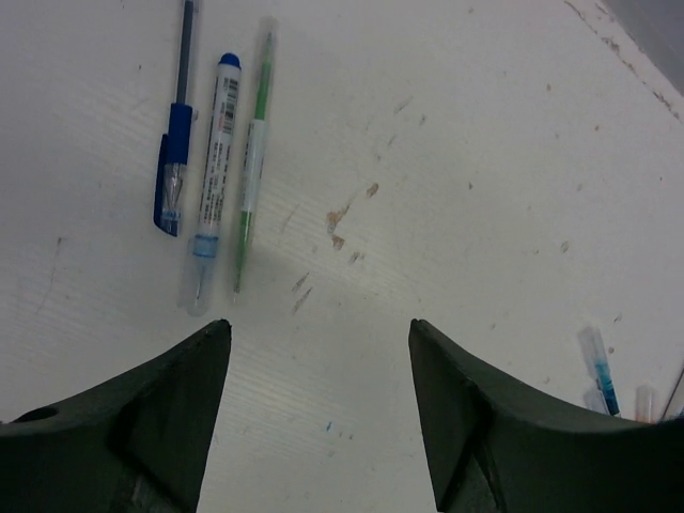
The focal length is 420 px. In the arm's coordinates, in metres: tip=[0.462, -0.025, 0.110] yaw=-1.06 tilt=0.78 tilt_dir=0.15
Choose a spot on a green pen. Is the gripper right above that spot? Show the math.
Green pen: pixel (254, 150)
Going straight down, the gripper lands at: (276, 282)
Offset right in the image ≈ -0.011 m
Offset up in the image ≈ 0.073 m
Image right, in the arm's axes = (cos(yaw), sin(yaw)) = (cos(-1.06), sin(-1.06)) = (0.489, -0.872)
Image up, in the arm's axes = (-sin(yaw), cos(yaw)) = (0.872, 0.489)
Move = offset right × image right + offset up × image up = -0.011 × (0.489, -0.872) + 0.073 × (0.872, 0.489) = (0.058, 0.045) m
Goal = tip + move = (0.462, -0.025) + (0.058, 0.045) = (0.520, 0.020) m
Length of the move = √(0.058² + 0.045²) = 0.073 m
Lined up (within 0.02 m)? 0.073 ≥ 0.02, so no
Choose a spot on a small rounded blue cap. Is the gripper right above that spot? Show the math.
Small rounded blue cap: pixel (229, 59)
Going straight down, the gripper lands at: (276, 282)
Offset right in the image ≈ -0.025 m
Offset up in the image ≈ 0.116 m
Image right, in the arm's axes = (cos(yaw), sin(yaw)) = (cos(-1.06), sin(-1.06)) = (0.489, -0.872)
Image up, in the arm's axes = (-sin(yaw), cos(yaw)) = (0.872, 0.489)
Move = offset right × image right + offset up × image up = -0.025 × (0.489, -0.872) + 0.116 × (0.872, 0.489) = (0.089, 0.079) m
Goal = tip + move = (0.462, -0.025) + (0.089, 0.079) = (0.551, 0.054) m
Length of the move = √(0.089² + 0.079²) = 0.119 m
Lined up (within 0.02 m)? 0.119 ≥ 0.02, so no
